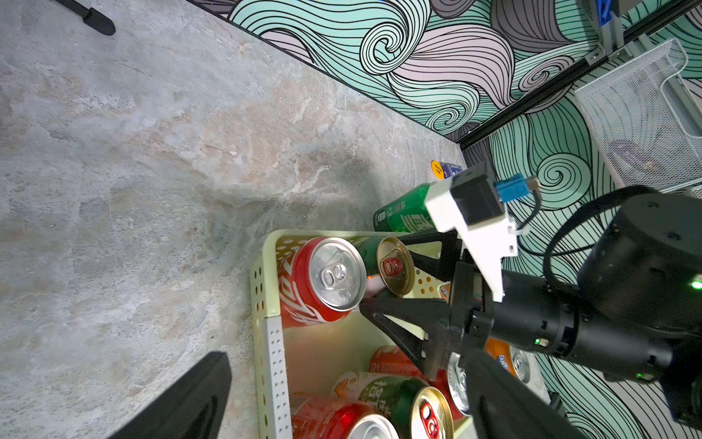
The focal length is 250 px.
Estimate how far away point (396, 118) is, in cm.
60.4
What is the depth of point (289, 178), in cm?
34.1
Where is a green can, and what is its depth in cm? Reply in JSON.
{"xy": [386, 256], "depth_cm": 23.0}
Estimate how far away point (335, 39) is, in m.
0.46
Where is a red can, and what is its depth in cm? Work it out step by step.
Pixel: (323, 271)
Opposite edges: (279, 283), (365, 277)
Apparent size = sqrt((365 - 279)**2 + (283 - 277)**2) = 86 px
Actual size ~ 6.9 cm
Depth = focal length * actual size / apparent size = 250 * 6.9 / 86 = 20.1 cm
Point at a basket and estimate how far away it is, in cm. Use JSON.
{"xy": [637, 107], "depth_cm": 50.3}
